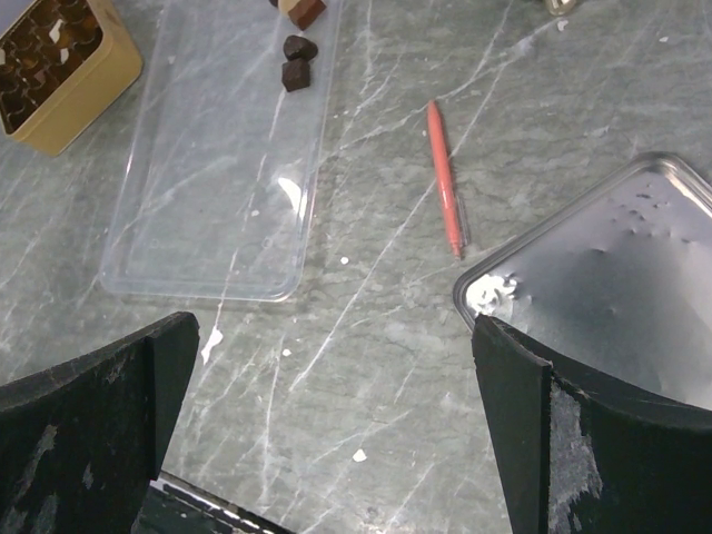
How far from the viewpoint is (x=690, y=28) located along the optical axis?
35.7cm

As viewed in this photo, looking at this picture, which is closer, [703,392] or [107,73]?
[703,392]

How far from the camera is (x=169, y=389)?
0.127m

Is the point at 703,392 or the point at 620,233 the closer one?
the point at 703,392

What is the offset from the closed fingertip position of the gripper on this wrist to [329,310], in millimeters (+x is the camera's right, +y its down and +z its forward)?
(-16, 20, 266)

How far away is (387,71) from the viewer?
0.452 meters

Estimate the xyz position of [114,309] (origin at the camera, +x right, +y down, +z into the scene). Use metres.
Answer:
(-0.261, 0.046, 0.515)

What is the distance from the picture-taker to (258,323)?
44.0 centimetres

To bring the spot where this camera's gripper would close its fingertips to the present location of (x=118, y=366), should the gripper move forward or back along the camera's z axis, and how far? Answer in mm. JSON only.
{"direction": "back", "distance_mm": 49}

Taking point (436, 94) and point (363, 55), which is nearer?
point (436, 94)

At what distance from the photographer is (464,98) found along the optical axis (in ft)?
1.362

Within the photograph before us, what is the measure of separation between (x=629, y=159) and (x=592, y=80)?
73 mm

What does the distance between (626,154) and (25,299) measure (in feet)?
2.147

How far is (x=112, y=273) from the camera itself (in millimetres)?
530

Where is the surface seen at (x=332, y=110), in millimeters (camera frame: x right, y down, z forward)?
(-23, -151, 466)

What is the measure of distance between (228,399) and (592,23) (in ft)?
1.450

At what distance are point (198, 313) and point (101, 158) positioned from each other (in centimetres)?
26.4

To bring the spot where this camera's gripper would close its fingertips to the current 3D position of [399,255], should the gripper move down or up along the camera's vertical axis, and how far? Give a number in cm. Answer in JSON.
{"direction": "up", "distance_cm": 2.8}

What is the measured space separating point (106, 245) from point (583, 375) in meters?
0.560

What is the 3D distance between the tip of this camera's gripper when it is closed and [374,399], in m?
0.249

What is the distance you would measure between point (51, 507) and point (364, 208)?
0.365 m

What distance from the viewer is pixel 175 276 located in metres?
0.493

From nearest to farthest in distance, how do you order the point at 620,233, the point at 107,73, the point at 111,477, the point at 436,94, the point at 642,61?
the point at 111,477, the point at 620,233, the point at 642,61, the point at 436,94, the point at 107,73

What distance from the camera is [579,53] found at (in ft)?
1.264

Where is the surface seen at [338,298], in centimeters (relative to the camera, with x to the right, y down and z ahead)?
(-1.5, 2.7, 41.4)

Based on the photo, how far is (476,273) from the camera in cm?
37.3

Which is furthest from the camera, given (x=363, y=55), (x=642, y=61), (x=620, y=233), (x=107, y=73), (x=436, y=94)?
(x=107, y=73)
